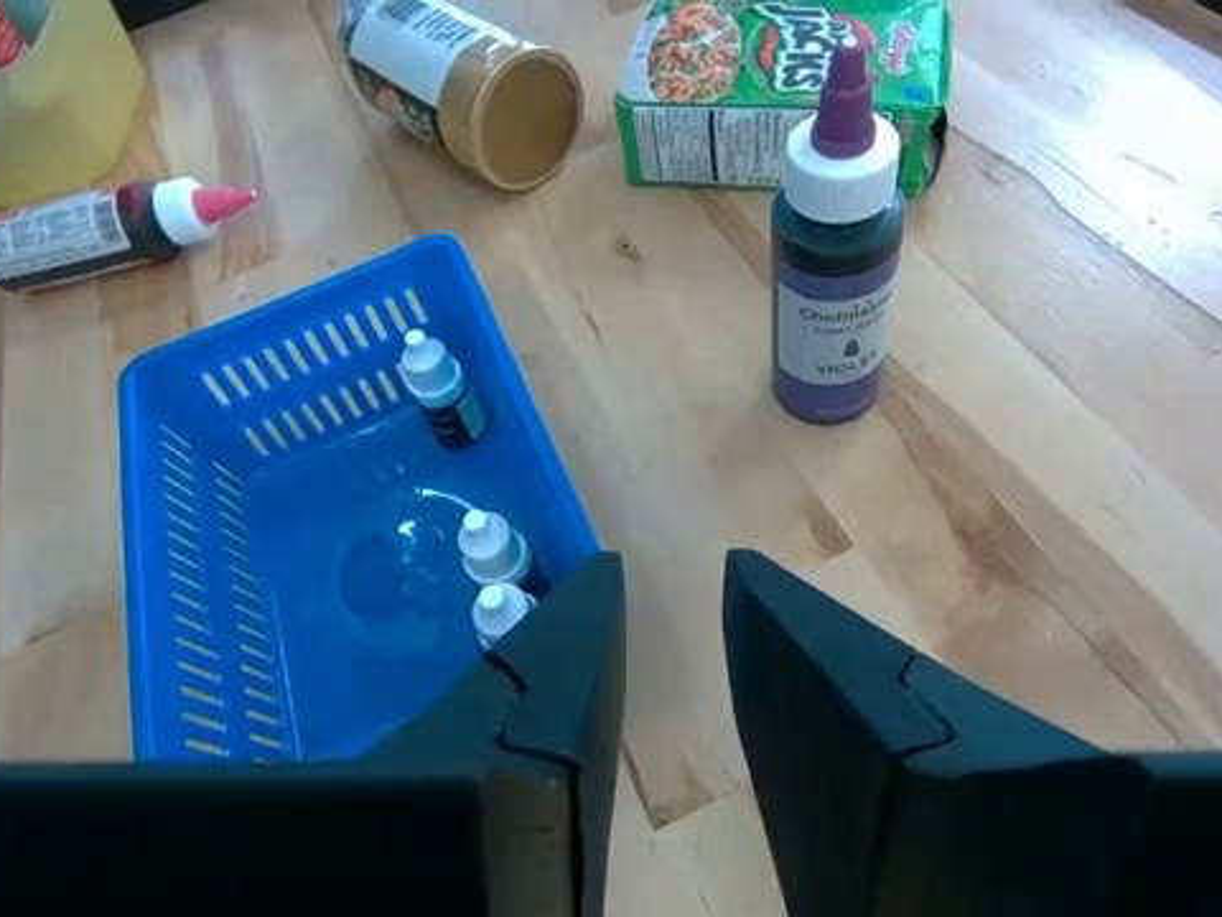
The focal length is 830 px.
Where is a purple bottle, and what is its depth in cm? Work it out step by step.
Pixel: (838, 202)
Opposite edges: (772, 230), (902, 230)
Apparent size = 902 - 772 = 130 px
Real size ≈ 3.3 cm
Depth = focal length · real size / apparent size = 830 · 3.3 / 130 = 21.1 cm
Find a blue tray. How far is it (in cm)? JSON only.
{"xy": [296, 487], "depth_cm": 28.7}
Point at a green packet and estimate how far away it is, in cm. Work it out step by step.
Pixel: (721, 85)
Opposite edges: (617, 96), (945, 96)
Apparent size = 945 - 617 = 328 px
Real size ≈ 12.0 cm
Depth = focal length · real size / apparent size = 830 · 12.0 / 328 = 30.4 cm
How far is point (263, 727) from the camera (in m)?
0.23
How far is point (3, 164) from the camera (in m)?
0.43
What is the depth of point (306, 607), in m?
0.26
